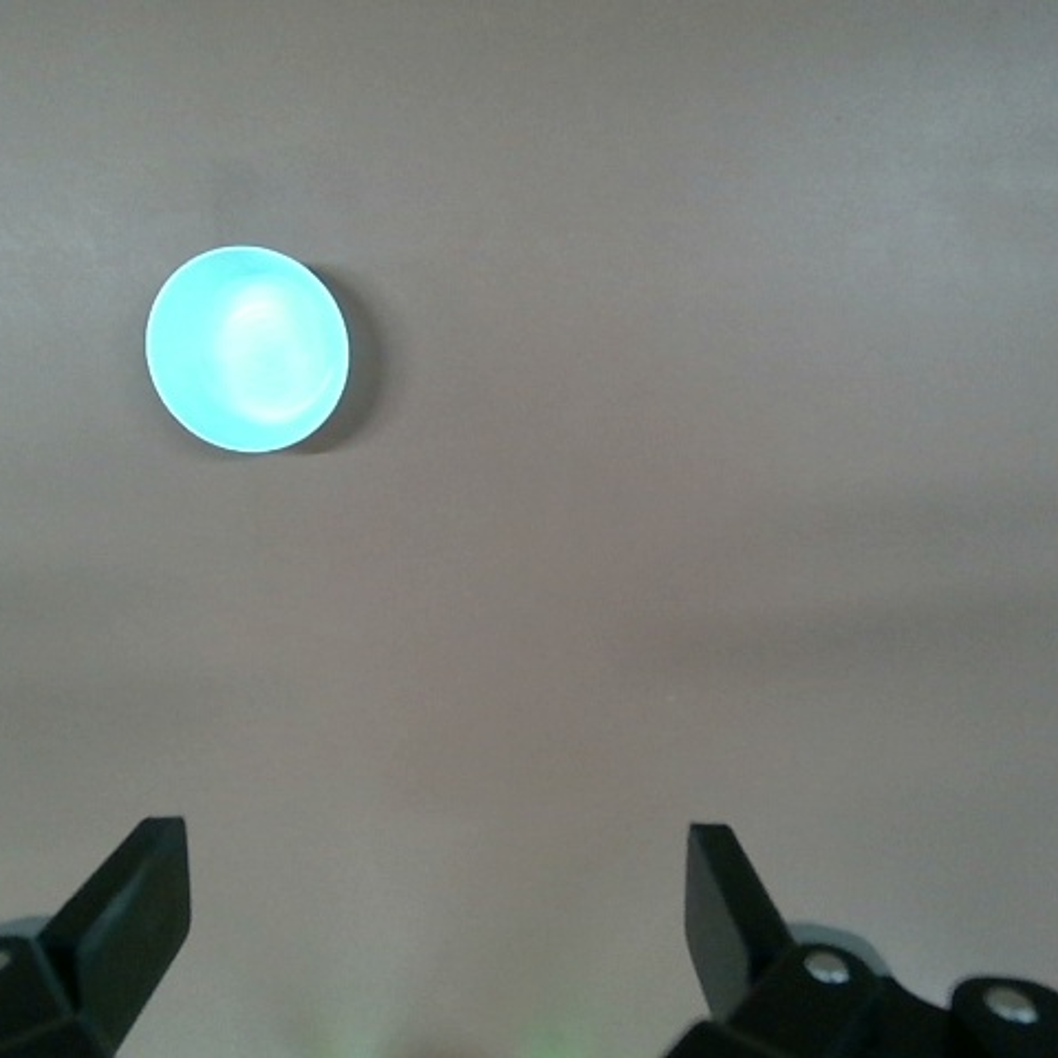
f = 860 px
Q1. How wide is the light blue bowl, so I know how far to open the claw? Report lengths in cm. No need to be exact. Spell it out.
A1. twelve centimetres

